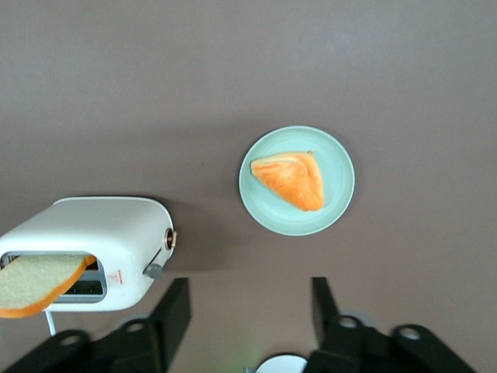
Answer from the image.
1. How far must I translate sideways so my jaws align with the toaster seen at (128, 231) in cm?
Left by 20.8 cm
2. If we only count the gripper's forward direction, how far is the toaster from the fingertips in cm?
31.8 cm
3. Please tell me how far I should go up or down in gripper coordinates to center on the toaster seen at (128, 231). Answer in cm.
Down by 7.8 cm
